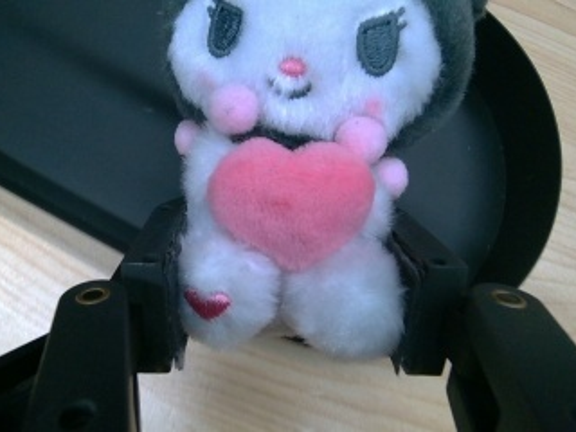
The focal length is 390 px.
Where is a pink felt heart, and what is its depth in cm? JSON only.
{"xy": [290, 198], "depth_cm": 6.2}
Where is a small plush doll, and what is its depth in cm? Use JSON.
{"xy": [317, 81], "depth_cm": 6.5}
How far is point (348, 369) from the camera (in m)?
0.164
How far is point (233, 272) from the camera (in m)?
0.067
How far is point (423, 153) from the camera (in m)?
0.176
